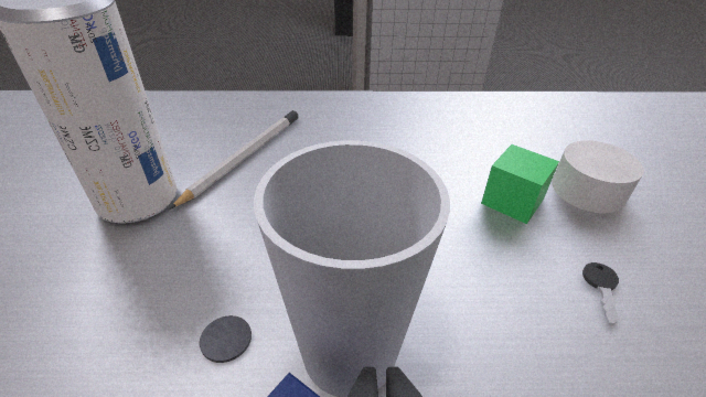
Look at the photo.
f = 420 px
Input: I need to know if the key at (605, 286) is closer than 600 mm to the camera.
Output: Yes.
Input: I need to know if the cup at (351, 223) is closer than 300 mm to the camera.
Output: Yes.
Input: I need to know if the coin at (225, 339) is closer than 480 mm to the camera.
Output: Yes.
